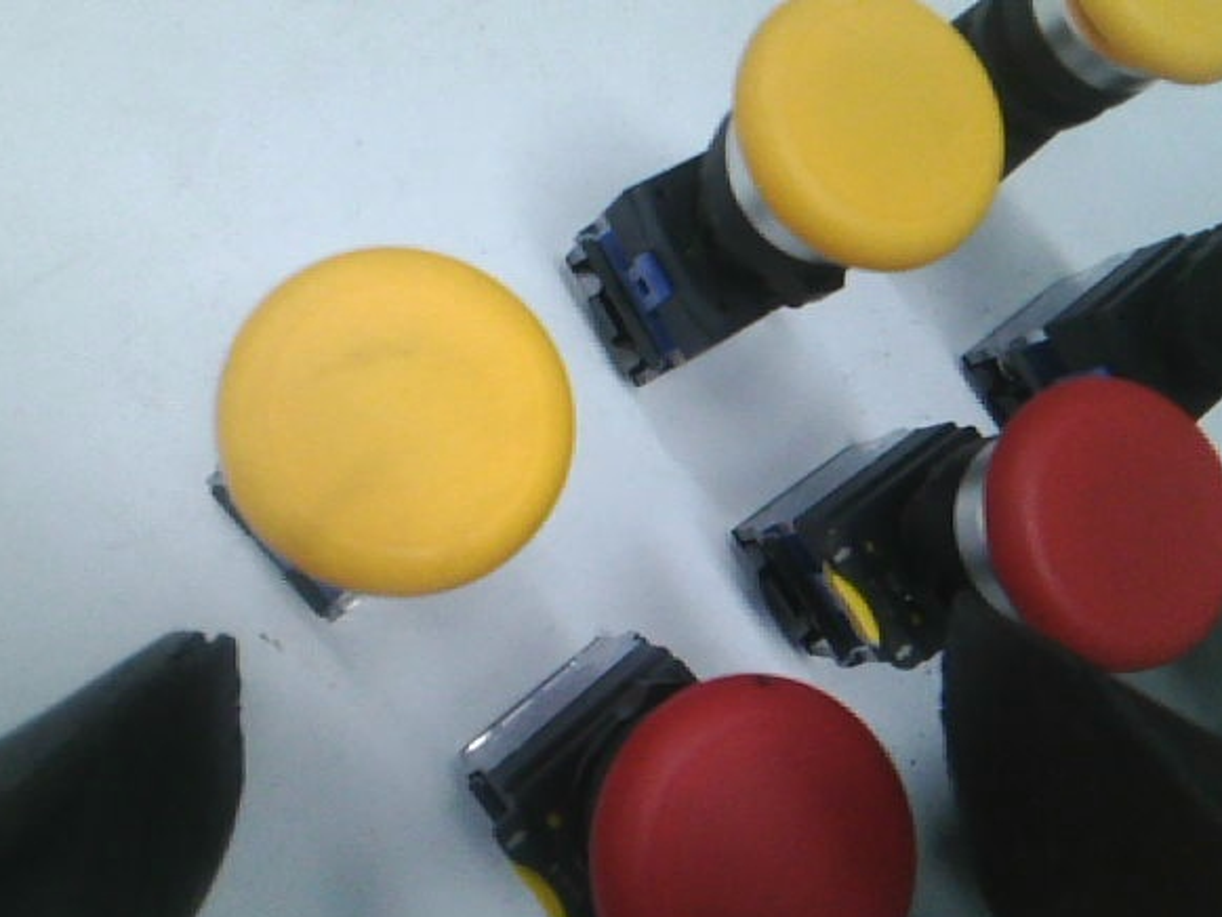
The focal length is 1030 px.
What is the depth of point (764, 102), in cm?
13.0
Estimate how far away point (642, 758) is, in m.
0.12
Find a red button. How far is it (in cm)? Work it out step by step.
Location: (754, 842)
Edges: (592, 842), (913, 842)
Size in pixels = 913 - 592 = 321 px
True size ≈ 3.8 cm
Distance = focal length * true size / size in pixels = 1030 * 3.8 / 321 = 12.2 cm
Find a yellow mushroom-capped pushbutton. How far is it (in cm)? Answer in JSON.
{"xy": [1174, 41], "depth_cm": 15.3}
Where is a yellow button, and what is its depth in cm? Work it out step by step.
Location: (400, 411)
Edges: (219, 421), (573, 421)
Size in pixels = 573 - 219 = 354 px
True size ≈ 3.7 cm
Distance = focal length * true size / size in pixels = 1030 * 3.7 / 354 = 10.8 cm
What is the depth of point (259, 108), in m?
0.19
